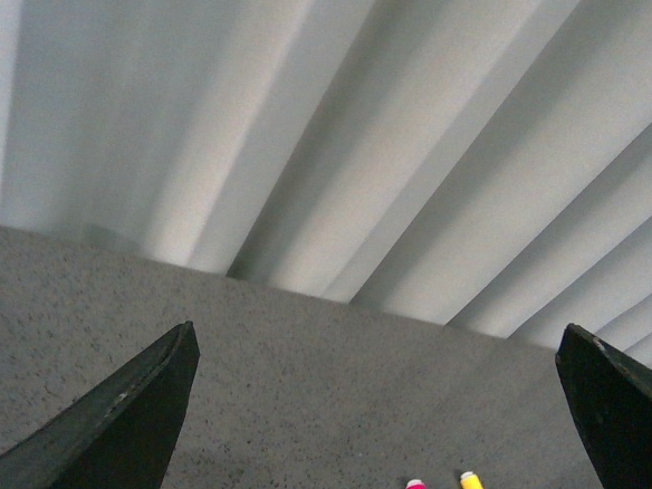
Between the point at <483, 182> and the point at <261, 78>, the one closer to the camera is the point at <261, 78>.
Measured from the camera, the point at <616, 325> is 74 centimeters away.
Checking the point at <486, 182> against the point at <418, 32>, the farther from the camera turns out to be the point at <486, 182>.
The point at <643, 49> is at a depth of 41 centimeters.
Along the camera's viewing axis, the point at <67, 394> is 29 centimeters out.
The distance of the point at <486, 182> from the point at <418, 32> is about 19 centimeters.
